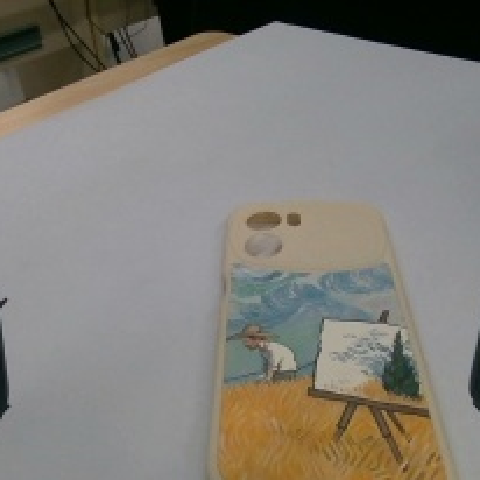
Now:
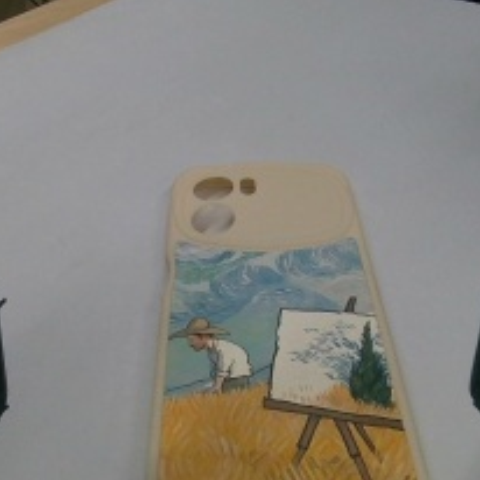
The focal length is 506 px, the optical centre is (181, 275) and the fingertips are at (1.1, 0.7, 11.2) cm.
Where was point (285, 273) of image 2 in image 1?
[326, 290]
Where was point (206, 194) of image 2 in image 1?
[257, 225]
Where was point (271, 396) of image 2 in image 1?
[314, 386]
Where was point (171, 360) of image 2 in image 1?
[228, 356]
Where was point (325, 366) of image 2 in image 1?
[361, 365]
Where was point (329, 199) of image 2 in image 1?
[366, 231]
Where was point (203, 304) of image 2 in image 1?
[256, 313]
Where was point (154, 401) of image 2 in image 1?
[215, 388]
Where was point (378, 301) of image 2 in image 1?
[408, 314]
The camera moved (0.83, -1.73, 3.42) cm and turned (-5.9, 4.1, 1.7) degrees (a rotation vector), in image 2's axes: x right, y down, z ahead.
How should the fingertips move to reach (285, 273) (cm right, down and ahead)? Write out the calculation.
Match in image 1: (326, 290)
Lens distortion: small
Corrected for the turn = (326, 290) rotated by (5.9, -4.1, -1.7) degrees = (287, 234)
Shift in y = 234 - 273 = -39 px
Pixels from centre = 234 - 275 = -41 px
Depth = (focal length * move down - pixels from centre * move ahead) / shift = (506 * (-1.73) - (-41) * 3.42) / (-39) = (-875.38 - (-140.22)) / (-39) = -735.16 / (-39) = 18.9 cm
Right of the camera = (x - centre x) * depth / focal length = (285 - 181) * 18.9 / 506 = 3.9 cm
Down from the camera = (y - centre y) * depth / focal length = (273 - 275) * 18.9 / 506 = -0.1 cm
From the fingertips = (right, down, depth) - fingertips = (3.9, -0.1, 18.9) - (1.1, 0.7, 11.2) = (2.8, -0.8, 7.7) cm
Between the fingers? no
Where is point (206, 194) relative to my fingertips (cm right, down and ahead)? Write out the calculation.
Match in image 1: (257, 225)
Lens distortion: small
Corrected for the turn = (257, 225) rotated by (5.9, -4.1, -1.7) degrees = (219, 171)
Shift in y = 171 - 194 = -23 px
Pixels from centre = 171 - 275 = -104 px
Depth = (focal length * move down - pixels from centre * move ahead) / shift = (506 * (-1.73) - (-104) * 3.42) / (-23) = (-875.38 - (-355.68)) / (-23) = -519.7 / (-23) = 22.6 cm
Right of the camera = (x - centre x) * depth / focal length = (206 - 181) * 22.6 / 506 = 1.1 cm
Down from the camera = (y - centre y) * depth / focal length = (194 - 275) * 22.6 / 506 = -3.6 cm
From the fingertips = (right, down, depth) - fingertips = (1.1, -3.6, 22.6) - (1.1, 0.7, 11.2) = (0.0, -4.3, 11.4) cm
Between the fingers? no
